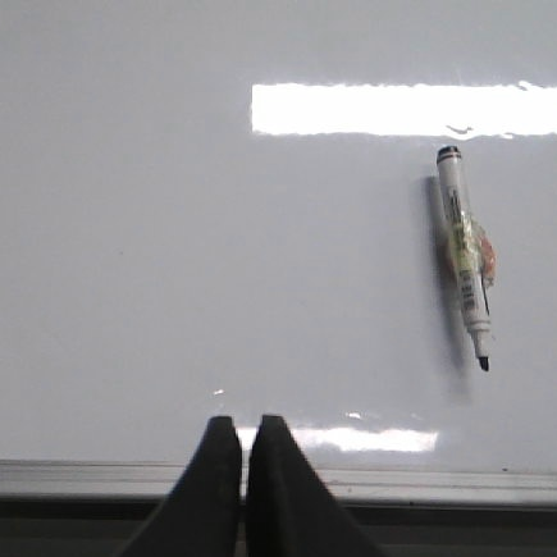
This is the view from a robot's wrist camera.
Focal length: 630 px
Can you tell me the distance from the gripper's fingers to the pen located at (464, 242)? I need it in centimetres.
~29.0 cm
